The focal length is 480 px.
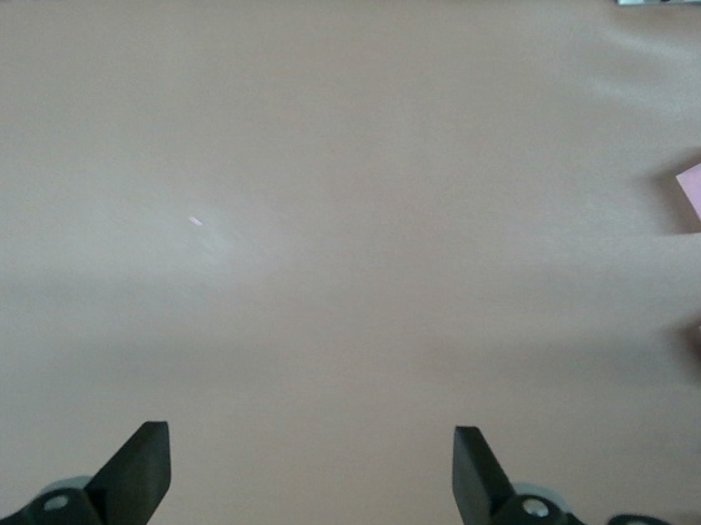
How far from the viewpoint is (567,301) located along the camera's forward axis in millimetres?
457

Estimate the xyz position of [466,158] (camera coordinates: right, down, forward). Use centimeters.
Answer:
(11.0, -9.9, 46.2)

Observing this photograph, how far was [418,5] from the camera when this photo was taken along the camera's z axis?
464 mm

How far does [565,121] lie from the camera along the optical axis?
0.45m

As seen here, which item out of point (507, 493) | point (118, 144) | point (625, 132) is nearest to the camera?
point (507, 493)

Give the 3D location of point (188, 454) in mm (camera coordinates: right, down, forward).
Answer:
(-167, 199, 490)

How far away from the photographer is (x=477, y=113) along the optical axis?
18.14 inches

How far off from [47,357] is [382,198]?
1.280 feet

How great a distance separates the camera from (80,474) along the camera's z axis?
0.50 metres

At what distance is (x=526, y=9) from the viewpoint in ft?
1.49

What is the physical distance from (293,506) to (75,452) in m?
0.24

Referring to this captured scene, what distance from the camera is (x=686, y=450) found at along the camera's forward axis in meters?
0.45

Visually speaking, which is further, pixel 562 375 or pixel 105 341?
pixel 105 341

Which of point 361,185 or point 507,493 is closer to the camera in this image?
point 507,493

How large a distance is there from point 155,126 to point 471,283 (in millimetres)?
353

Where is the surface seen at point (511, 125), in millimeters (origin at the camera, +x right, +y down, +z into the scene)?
(152, -130, 458)

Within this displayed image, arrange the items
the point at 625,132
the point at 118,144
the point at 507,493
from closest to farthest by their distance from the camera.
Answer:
the point at 507,493 < the point at 625,132 < the point at 118,144

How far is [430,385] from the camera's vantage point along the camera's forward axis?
469mm

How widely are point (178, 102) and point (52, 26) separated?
160 mm

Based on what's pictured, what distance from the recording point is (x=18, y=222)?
503 mm

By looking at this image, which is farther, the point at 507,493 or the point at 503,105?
the point at 503,105

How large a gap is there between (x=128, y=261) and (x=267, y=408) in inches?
8.17

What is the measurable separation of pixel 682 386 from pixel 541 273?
16.8 centimetres
